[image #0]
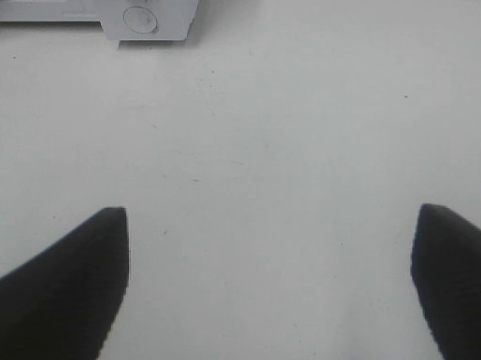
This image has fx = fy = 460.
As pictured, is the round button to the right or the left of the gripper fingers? left
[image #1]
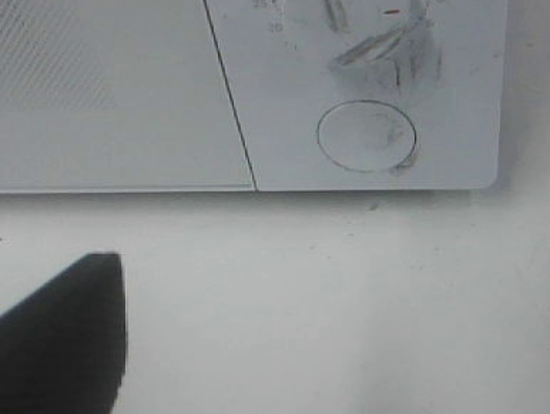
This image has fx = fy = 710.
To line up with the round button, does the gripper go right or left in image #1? right
